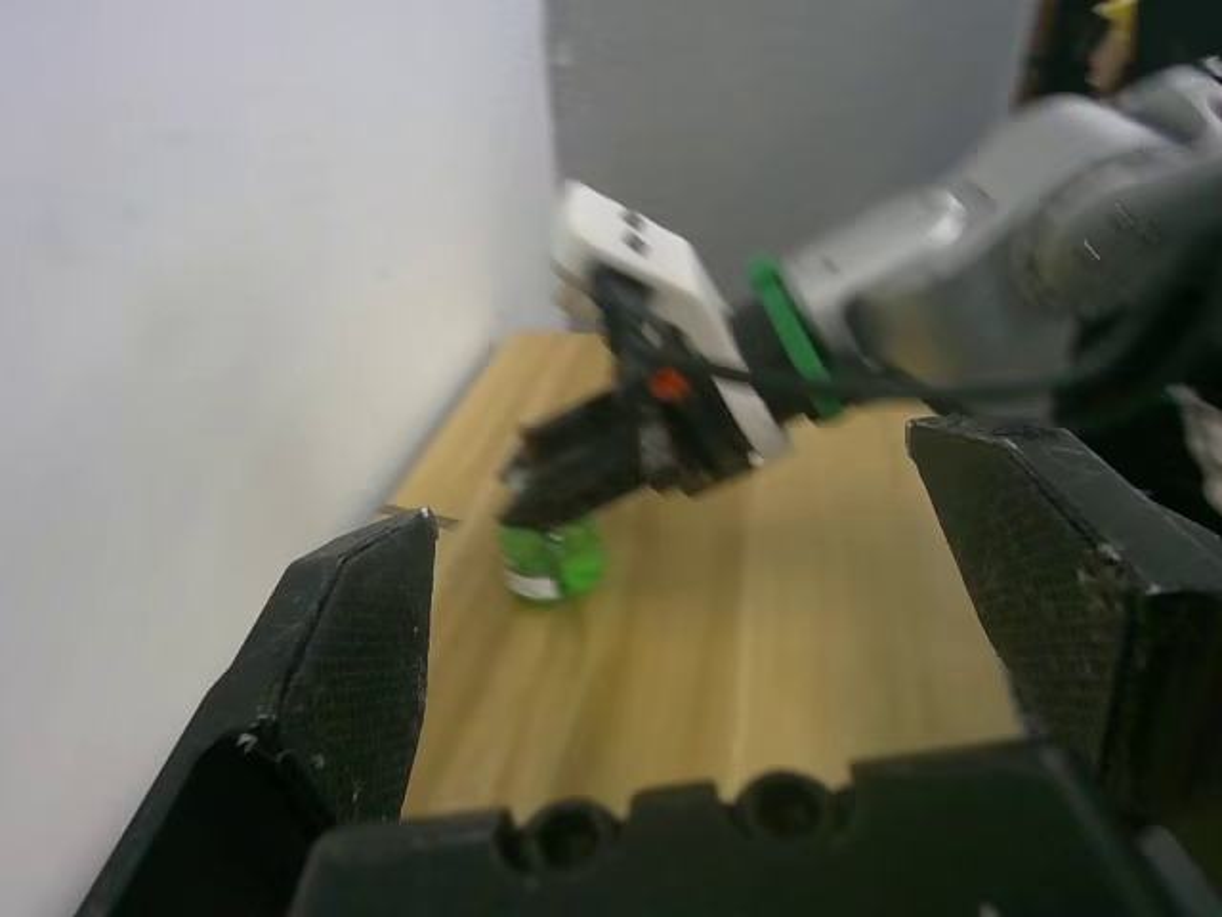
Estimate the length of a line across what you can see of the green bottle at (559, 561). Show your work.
Physical size ~ 4.1 cm
Endpoints: (506, 567), (601, 558)
Apparent size = sqrt((601 - 506)**2 + (567 - 558)**2) = 95 px
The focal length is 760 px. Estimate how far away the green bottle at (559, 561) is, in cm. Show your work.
Distance = focal length * physical size / apparent size = 760 * 4.1 / 95 = 32.8 cm
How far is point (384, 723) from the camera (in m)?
0.080
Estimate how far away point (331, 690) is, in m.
0.071
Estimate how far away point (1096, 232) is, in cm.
21.7
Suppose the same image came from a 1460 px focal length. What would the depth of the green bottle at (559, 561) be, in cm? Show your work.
Distance = focal length * physical size / apparent size = 1460 * 4.1 / 95 = 63.0 cm
